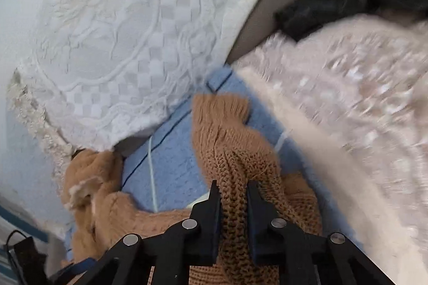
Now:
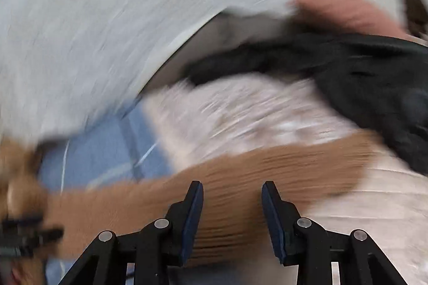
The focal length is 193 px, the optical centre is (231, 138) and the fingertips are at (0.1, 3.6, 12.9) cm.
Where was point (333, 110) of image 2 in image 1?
out of view
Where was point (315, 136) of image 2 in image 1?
out of view
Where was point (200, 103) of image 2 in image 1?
[319, 65]
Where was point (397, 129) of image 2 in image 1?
out of view
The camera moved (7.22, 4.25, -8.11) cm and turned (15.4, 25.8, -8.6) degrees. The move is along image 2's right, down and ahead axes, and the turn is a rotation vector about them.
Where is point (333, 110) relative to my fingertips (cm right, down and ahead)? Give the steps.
In image 1: out of view, so can't triangulate
Depth by eye ≈ 28.8 cm
Right of the camera ≈ 17.0 cm
Down from the camera ≈ -4.7 cm
From the fingertips = (right, down, depth) - fingertips = (17.0, -4.7, 28.8) - (0.1, 3.6, 12.9) = (16.9, -8.3, 15.9) cm
Between the fingers? no
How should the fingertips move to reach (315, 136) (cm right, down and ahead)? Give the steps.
In image 1: out of view, so can't triangulate
Depth by eye ≈ 23.6 cm
Right of the camera ≈ 11.0 cm
Down from the camera ≈ -0.3 cm
From the fingertips = (right, down, depth) - fingertips = (11.0, -0.3, 23.6) - (0.1, 3.6, 12.9) = (10.9, -3.9, 10.7) cm
Between the fingers? no
